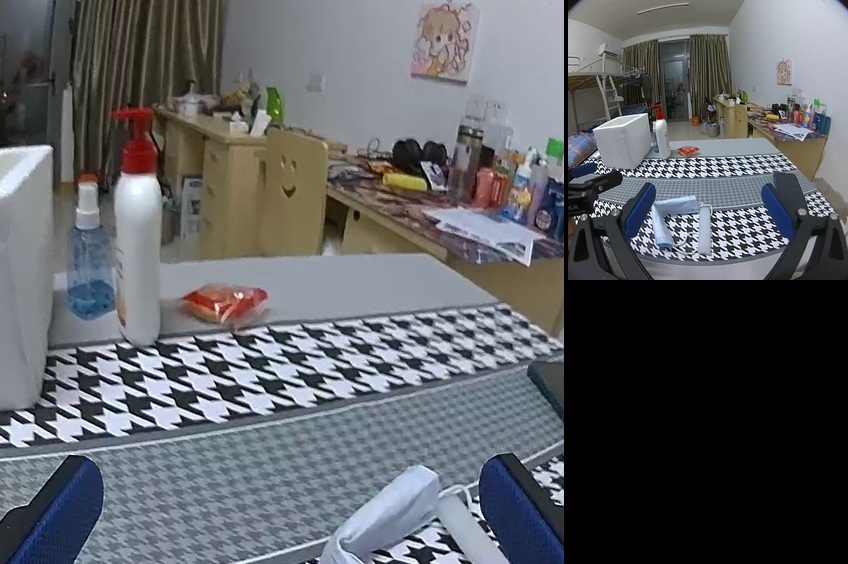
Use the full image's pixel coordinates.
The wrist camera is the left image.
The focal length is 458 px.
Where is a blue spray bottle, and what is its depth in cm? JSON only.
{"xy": [89, 269], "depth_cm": 39.8}
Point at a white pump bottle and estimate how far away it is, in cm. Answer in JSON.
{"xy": [137, 247], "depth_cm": 34.4}
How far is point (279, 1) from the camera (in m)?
2.345
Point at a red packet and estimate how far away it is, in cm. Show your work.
Location: (227, 301)
Edges: (181, 303), (263, 308)
Size in the image = √((263 - 181)² + (308 - 303)²) = 82 px
True size ≈ 8.2 cm
Depth = focal length × true size / size in the image = 458 × 8.2 / 82 = 45.8 cm
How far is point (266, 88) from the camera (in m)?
2.660
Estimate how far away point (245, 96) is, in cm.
264.5
